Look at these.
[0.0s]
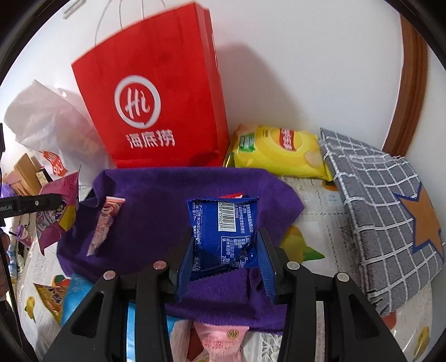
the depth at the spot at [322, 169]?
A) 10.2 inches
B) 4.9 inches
A
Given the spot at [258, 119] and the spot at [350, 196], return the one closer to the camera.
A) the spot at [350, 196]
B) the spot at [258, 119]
A
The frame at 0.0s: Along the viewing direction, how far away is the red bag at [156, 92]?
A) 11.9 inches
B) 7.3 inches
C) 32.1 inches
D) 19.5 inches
B
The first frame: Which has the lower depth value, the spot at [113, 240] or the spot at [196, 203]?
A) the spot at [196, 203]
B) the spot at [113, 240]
A
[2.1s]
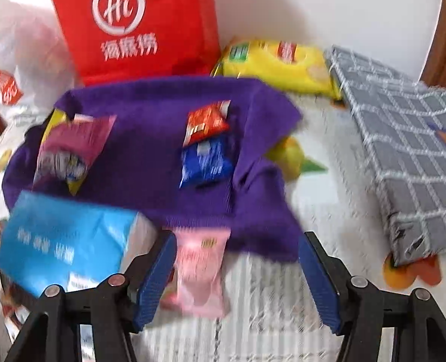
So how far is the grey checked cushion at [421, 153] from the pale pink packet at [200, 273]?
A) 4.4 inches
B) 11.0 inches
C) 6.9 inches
B
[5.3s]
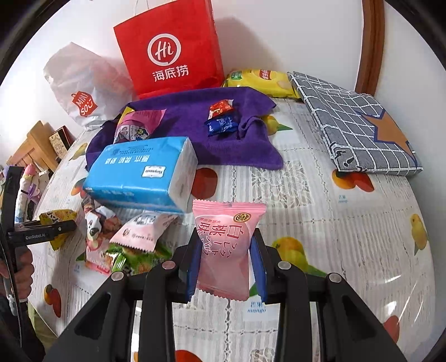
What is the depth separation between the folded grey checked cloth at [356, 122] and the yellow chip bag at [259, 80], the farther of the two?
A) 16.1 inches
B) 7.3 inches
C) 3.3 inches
C
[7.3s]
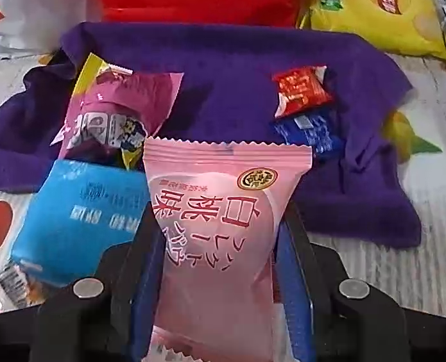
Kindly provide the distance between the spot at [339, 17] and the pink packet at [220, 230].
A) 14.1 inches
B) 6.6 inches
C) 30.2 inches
A
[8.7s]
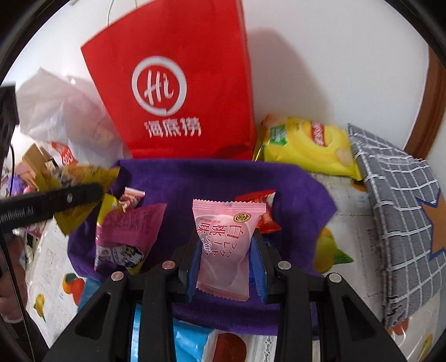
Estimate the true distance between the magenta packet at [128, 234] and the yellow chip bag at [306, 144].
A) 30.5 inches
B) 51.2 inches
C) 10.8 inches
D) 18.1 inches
C
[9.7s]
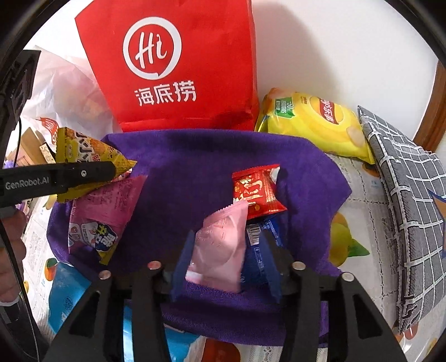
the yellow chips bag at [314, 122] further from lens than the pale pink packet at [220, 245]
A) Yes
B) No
A
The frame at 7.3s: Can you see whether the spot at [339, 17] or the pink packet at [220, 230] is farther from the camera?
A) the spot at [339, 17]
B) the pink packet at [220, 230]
A
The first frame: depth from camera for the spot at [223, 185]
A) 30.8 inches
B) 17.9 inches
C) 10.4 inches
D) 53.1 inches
C
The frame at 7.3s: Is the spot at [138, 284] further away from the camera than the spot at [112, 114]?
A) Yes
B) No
B
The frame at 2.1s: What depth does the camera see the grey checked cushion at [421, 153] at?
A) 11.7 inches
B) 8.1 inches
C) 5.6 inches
B
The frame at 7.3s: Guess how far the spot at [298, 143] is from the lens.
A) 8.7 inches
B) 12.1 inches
B
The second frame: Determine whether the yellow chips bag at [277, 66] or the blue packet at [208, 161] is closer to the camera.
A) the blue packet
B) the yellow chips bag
A
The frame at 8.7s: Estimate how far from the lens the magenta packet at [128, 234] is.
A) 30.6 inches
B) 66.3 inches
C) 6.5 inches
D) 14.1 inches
C
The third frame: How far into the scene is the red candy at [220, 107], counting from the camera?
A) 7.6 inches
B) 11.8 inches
B
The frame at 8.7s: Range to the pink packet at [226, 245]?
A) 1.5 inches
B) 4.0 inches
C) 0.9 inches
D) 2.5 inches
B
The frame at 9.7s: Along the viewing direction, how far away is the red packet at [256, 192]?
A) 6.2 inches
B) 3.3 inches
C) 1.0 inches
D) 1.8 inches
A
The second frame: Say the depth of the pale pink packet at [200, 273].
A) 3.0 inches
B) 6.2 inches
B
